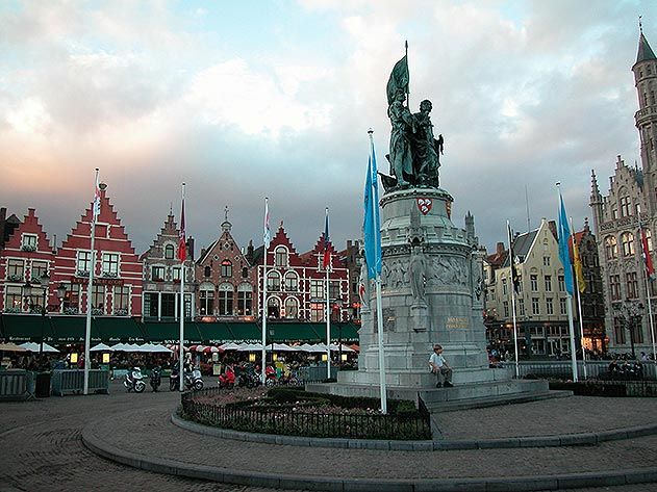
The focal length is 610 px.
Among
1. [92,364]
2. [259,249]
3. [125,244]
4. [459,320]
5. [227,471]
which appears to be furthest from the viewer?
[259,249]

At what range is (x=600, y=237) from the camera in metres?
72.2

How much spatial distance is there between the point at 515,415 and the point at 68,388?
23.6 m

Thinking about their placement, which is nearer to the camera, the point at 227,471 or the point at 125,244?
the point at 227,471

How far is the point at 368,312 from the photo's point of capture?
24.0 meters

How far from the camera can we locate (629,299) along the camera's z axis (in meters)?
67.8

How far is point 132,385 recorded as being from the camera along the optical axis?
33.8 metres

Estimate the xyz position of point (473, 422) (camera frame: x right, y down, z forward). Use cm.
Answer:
(377, 461, 1581)

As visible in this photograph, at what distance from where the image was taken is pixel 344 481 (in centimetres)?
1020

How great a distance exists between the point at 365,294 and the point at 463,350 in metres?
4.40

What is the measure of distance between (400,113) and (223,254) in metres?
39.7

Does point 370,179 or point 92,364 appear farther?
point 92,364

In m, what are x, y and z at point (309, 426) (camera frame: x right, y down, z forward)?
(-0.44, 4.25, 14.23)

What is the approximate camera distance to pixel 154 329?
2160 inches

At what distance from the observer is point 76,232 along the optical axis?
5572 cm

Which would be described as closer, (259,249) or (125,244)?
(125,244)

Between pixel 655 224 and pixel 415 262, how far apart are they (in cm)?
5296

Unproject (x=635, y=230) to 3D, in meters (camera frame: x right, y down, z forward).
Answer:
(34.07, -1.73, 67.31)

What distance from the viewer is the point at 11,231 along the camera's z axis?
60.4m

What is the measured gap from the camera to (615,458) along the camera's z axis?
11625mm

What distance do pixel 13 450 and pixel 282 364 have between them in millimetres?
26583

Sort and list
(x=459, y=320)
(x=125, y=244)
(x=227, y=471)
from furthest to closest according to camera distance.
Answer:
1. (x=125, y=244)
2. (x=459, y=320)
3. (x=227, y=471)

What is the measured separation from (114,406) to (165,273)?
34699mm
